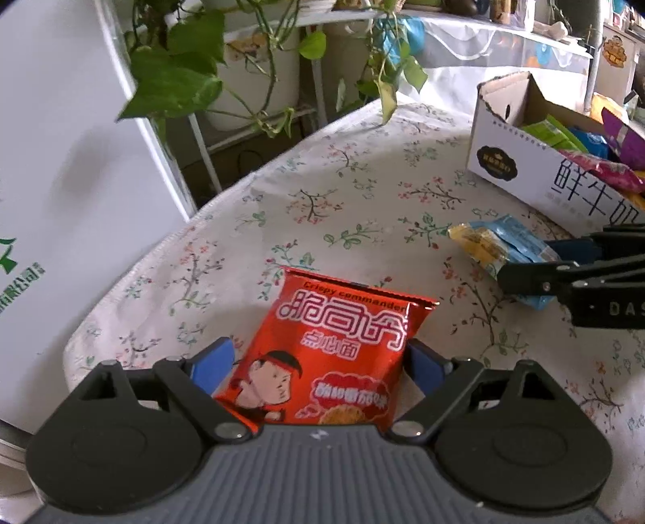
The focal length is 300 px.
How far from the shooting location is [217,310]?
20.2cm

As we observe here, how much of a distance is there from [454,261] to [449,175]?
0.11 metres

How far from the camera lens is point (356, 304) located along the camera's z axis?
0.488 feet

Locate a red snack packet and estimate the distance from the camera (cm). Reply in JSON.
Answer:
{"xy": [343, 355], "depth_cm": 13.6}

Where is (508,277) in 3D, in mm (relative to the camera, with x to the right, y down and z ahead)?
(107, 4, 145)

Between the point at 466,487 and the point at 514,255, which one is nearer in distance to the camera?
the point at 466,487

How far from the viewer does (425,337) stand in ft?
0.54

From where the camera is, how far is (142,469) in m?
0.04

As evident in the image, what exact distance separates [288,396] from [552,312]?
0.18 meters

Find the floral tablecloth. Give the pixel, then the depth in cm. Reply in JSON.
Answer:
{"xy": [363, 193], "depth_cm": 26.3}

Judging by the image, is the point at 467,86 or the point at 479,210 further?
the point at 467,86

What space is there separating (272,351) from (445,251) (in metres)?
0.14

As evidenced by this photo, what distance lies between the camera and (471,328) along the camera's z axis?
162 millimetres

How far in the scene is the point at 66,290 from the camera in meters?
0.22

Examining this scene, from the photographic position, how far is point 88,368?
0.18 meters

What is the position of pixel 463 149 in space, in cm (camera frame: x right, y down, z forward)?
(16.3, -13.8, 29.3)

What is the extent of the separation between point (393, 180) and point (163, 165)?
0.693 feet

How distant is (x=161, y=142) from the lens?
0.950ft

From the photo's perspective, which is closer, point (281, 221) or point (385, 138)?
point (281, 221)
